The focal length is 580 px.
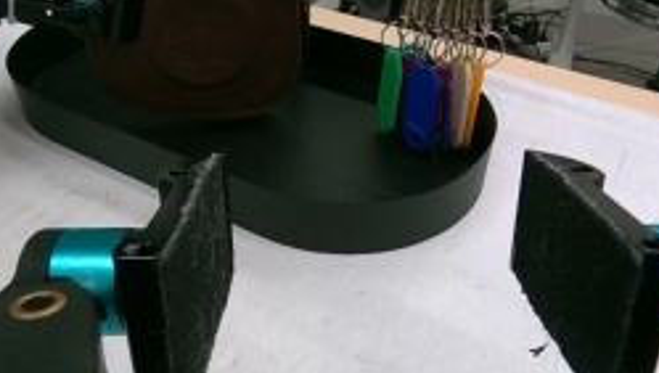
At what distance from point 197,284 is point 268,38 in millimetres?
227

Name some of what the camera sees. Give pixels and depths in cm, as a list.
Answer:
- pouch (197, 30): 29.0 cm

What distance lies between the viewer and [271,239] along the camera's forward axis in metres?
0.26

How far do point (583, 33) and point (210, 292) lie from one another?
2.18 metres

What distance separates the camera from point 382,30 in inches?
19.21

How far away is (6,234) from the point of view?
0.856 ft

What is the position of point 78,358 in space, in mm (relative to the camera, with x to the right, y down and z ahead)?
(-28, 19, 63)

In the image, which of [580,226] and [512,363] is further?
[512,363]

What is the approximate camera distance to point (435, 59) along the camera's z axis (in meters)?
0.29

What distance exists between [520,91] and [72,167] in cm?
27.5

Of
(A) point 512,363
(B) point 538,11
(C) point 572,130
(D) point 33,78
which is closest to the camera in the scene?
(A) point 512,363

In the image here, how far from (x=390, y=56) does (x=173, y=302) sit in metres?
0.24

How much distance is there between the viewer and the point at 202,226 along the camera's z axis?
9.8cm

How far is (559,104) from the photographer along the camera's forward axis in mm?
365

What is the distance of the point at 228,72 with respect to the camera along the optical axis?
0.30 metres

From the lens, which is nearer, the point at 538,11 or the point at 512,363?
the point at 512,363

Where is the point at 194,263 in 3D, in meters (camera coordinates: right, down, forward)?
(-0.022, 0.012, 0.092)

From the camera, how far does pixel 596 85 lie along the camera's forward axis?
1.372 feet
